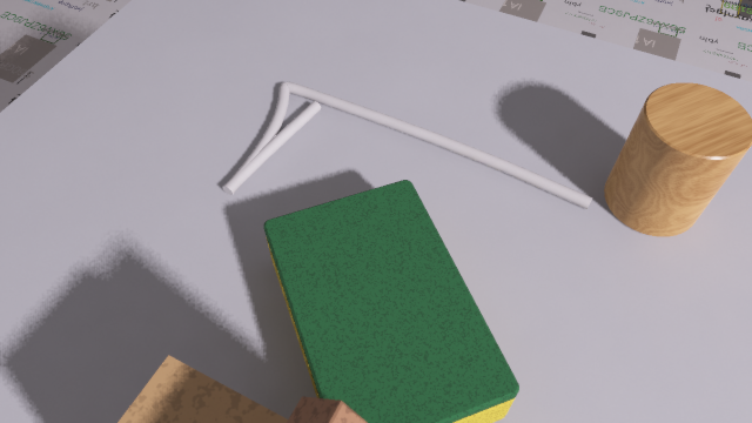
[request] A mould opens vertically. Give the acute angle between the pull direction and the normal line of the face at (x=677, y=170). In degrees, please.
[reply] 90
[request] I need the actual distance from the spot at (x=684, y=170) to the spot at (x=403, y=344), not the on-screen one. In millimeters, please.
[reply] 137
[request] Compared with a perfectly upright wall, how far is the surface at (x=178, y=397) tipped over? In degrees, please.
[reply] 90
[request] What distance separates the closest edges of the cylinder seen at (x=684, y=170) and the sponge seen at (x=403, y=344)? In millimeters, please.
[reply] 94
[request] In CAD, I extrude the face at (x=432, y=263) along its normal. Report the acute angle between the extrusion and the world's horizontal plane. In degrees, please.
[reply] 90
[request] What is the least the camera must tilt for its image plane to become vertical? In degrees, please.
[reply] 54
